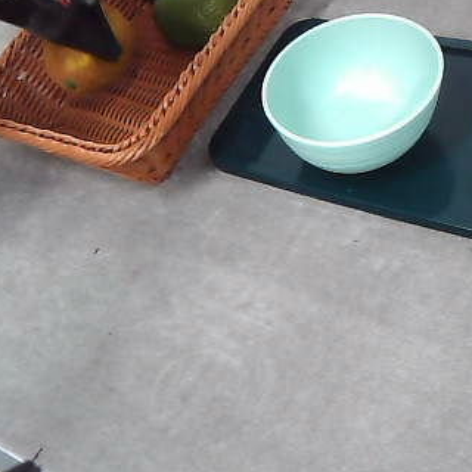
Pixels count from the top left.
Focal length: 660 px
**Question:** Along the viewing direction, how far away is the bowl at 351,87, in inches?
**Answer:** 19 inches

**Question:** need width of the bowl at 351,87
Answer in inches.
**Answer:** 5 inches

